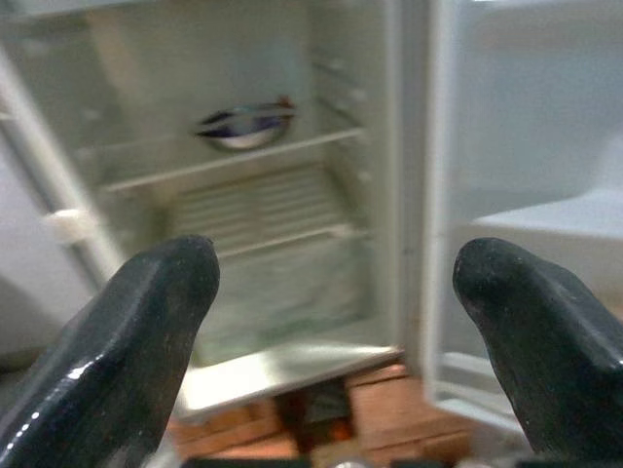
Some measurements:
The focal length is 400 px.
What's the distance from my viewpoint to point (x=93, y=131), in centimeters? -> approx. 55.2cm
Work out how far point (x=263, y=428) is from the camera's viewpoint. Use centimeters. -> approx. 77.6cm
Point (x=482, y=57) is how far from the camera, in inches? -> approx. 13.6in
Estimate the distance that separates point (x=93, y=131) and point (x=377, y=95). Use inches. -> approx. 15.4in
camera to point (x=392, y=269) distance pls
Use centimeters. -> approx. 60.9cm
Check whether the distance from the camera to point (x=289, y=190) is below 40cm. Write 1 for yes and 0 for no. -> 0
